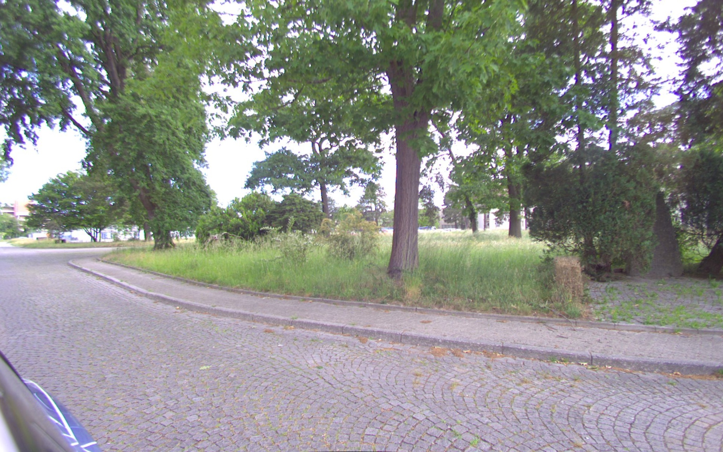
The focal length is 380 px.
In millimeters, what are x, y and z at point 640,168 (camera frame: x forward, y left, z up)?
(8903, -6746, 1283)

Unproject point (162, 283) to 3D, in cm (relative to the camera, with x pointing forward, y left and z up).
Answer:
(1141, 589, -173)

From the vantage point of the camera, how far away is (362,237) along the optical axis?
39.9 feet

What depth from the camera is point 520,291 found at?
6815mm

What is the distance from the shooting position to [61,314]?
7.29 m

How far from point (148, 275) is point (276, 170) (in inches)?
499

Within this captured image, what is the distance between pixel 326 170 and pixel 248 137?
1921cm

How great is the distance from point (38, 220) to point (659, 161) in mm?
70626

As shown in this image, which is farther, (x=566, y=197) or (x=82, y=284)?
(x=82, y=284)

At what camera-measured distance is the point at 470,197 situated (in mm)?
36328

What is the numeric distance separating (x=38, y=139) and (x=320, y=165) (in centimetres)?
2208

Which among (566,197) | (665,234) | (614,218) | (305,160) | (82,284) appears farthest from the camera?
(305,160)

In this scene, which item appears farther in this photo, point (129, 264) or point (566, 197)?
point (129, 264)

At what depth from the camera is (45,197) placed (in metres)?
53.9

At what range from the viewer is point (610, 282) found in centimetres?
953

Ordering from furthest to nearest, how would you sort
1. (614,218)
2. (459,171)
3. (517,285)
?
(459,171) → (614,218) → (517,285)

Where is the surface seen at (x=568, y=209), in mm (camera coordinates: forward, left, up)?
(9486, -5377, 376)

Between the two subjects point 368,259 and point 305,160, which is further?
point 305,160

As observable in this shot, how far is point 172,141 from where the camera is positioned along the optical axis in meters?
22.0

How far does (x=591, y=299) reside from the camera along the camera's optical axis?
7129 mm

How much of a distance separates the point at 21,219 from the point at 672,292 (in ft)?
240

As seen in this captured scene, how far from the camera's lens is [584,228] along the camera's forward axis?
30.1 feet

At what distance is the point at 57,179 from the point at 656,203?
72163 mm
